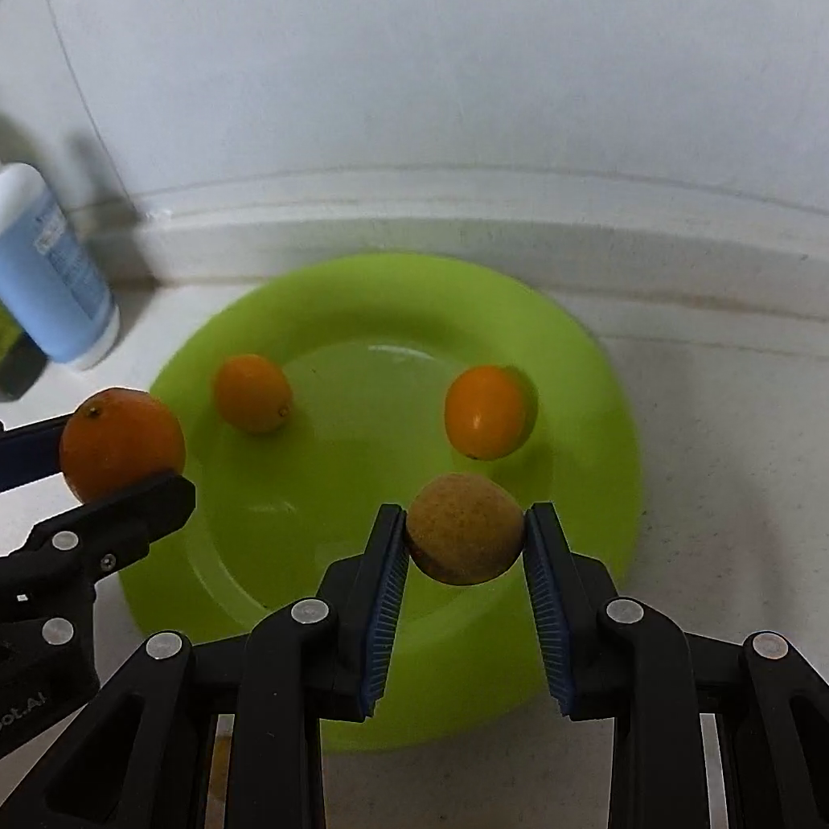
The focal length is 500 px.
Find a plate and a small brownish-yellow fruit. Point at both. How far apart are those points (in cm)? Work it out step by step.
Plate: pixel (371, 337), depth ≈ 23.2 cm
Small brownish-yellow fruit: pixel (465, 529), depth ≈ 10.2 cm
Difference in the image plane ≈ 7.0 cm
Depth difference = 23.2 - 10.2 = 13.0 cm
Straight-line distance = √(difference in the image plane² + depth difference²) = √(7.0² + 13.0²) = 14.8 cm
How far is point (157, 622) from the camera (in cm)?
14.4
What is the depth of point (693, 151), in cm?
19.1
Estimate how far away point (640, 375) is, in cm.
22.1
